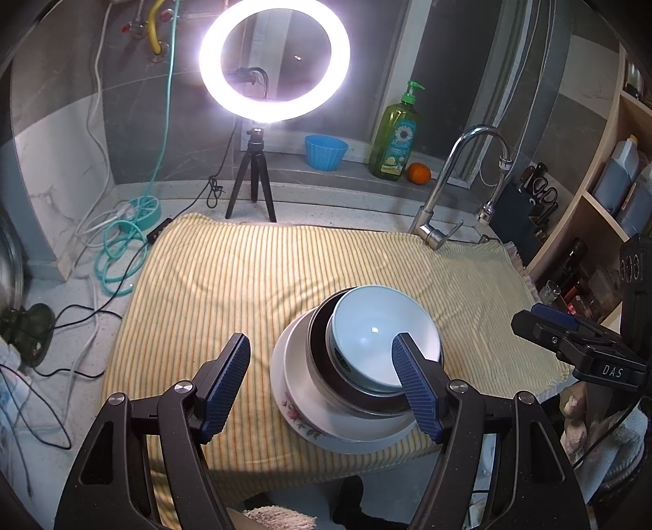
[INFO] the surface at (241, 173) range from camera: 46 centimetres
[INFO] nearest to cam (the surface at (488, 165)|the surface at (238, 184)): the surface at (238, 184)
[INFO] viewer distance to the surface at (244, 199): 58 centimetres
